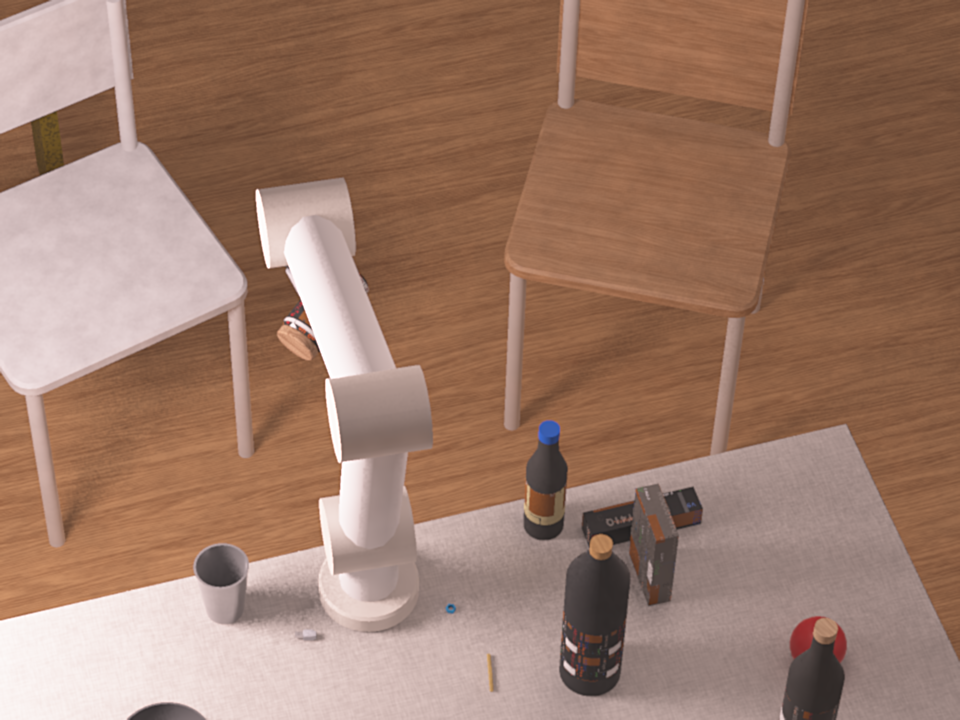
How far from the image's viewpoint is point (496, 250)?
5.609 meters

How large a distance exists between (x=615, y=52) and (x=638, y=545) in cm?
119.3

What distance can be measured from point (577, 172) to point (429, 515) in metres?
0.665

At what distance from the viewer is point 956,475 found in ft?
17.368

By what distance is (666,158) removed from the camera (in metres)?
5.142

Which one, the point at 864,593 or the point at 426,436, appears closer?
the point at 426,436

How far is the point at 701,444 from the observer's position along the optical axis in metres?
5.327

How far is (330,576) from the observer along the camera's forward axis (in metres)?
4.208

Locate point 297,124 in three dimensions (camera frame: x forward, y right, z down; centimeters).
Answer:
(580.6, -36.2, -46.7)

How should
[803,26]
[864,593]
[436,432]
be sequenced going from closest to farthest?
[864,593]
[803,26]
[436,432]

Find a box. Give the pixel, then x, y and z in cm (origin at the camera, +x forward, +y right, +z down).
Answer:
(653,544), at (411.8, 24.4, 25.9)

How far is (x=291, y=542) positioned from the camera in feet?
16.971

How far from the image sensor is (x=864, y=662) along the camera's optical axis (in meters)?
4.175

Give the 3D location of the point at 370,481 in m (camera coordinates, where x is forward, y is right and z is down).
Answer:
(3.845, -0.144, 0.159)

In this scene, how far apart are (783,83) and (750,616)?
1.186 metres

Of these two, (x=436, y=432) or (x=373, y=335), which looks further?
(x=436, y=432)

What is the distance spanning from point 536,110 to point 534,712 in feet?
6.545

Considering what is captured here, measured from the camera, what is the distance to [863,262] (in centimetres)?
560.8
